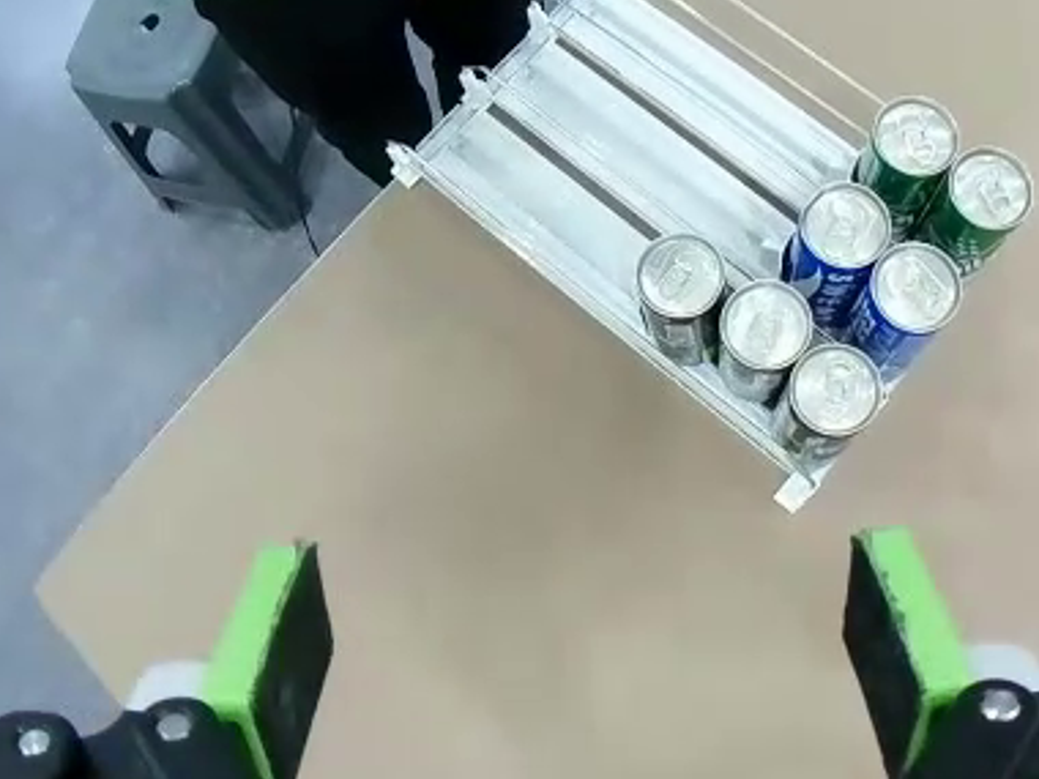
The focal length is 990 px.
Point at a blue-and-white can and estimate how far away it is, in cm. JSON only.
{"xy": [909, 302], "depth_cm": 51.8}
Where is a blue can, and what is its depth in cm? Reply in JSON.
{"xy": [838, 241], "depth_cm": 53.3}
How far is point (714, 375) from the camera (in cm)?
64.7
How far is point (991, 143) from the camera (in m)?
0.693
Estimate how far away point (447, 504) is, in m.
0.645
